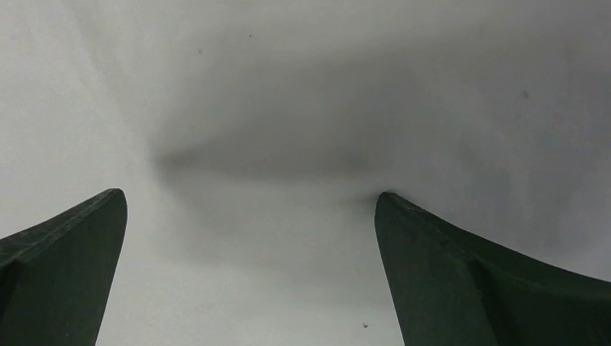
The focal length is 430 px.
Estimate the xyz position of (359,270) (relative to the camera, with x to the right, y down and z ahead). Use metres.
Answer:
(0.020, 0.036, 0.166)

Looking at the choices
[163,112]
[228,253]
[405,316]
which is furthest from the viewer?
[228,253]

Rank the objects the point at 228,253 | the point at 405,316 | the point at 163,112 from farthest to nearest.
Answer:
the point at 228,253
the point at 163,112
the point at 405,316

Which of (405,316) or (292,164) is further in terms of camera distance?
(292,164)

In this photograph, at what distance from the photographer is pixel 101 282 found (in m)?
0.12

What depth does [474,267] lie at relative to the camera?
89mm

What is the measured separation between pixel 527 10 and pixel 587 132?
0.04m

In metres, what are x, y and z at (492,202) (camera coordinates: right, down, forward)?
(0.060, 0.009, 0.148)

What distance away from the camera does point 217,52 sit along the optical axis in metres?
0.14

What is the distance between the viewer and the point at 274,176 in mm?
155

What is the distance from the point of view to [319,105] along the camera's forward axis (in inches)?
5.55

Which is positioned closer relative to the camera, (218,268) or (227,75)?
(227,75)

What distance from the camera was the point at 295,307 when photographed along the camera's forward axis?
17.9 cm

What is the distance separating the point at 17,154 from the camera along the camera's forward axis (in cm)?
16.8

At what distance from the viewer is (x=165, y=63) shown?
142 millimetres

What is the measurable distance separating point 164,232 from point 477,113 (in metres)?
0.12

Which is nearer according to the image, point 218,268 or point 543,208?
point 543,208

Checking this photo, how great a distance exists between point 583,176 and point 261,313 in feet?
0.41

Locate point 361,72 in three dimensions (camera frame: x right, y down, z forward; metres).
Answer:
(0.017, -0.031, 0.134)

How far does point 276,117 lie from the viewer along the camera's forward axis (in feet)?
0.47

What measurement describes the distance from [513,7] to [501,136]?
0.04 m

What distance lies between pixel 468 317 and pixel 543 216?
7.2cm
